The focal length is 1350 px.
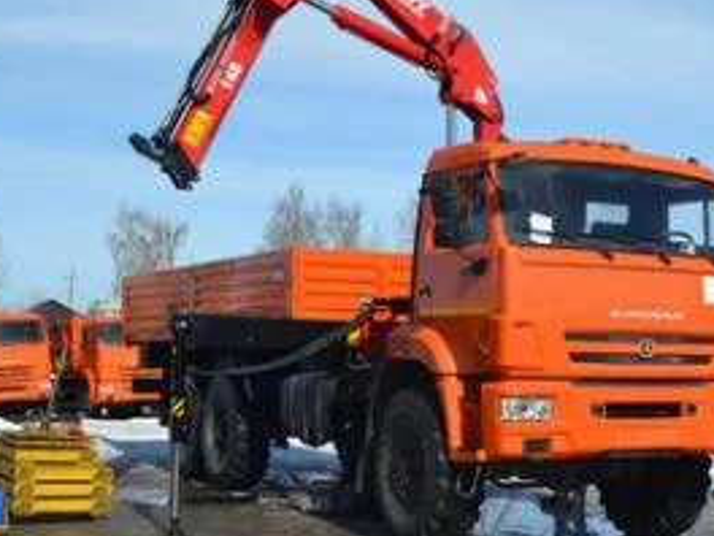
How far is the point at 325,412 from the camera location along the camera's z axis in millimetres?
12295

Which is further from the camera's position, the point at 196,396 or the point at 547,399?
the point at 196,396

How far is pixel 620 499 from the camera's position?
1141 cm

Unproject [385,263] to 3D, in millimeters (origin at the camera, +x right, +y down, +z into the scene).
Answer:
(287, -38, 13481)

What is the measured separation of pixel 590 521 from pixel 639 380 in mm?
3388

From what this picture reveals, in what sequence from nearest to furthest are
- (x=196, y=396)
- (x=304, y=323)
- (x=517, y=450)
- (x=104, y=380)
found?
(x=517, y=450)
(x=304, y=323)
(x=196, y=396)
(x=104, y=380)

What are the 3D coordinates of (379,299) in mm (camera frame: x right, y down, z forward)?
(215, 285, 12389)

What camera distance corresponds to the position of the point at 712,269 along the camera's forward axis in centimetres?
981

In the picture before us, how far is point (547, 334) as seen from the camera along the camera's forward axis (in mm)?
9185

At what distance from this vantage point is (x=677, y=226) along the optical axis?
10004 millimetres

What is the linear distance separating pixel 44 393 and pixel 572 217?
21.4 meters

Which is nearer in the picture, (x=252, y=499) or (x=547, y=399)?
(x=547, y=399)

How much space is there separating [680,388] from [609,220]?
52.2 inches

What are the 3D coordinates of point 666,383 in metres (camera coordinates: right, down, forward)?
(2.24, 0.83, 9.60)

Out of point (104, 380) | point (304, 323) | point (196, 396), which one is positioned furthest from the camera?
point (104, 380)

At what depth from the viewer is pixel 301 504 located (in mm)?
13757

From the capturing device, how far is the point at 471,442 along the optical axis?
9506mm

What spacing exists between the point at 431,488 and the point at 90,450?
3943 mm

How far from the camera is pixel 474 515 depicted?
10.0m

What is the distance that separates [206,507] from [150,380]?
5422mm

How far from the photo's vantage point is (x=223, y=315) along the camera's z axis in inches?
562

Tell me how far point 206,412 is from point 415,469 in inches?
214

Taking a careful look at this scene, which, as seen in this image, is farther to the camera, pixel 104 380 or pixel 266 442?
pixel 104 380
